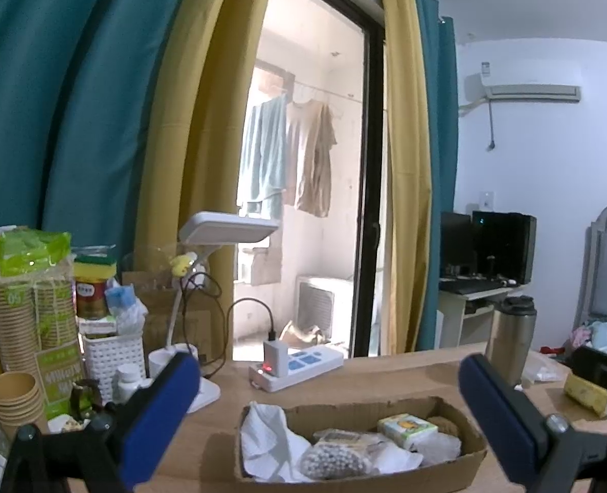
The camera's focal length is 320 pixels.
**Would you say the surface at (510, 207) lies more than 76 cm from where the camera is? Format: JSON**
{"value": true}

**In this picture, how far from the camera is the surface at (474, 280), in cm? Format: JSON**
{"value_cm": 161.5}

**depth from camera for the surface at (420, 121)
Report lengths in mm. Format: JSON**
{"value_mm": 1141}

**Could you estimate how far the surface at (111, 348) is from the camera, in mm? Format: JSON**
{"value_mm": 380}

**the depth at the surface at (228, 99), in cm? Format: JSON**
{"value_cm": 63.6}

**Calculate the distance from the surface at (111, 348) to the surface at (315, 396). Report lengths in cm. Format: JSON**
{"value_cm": 33.8}

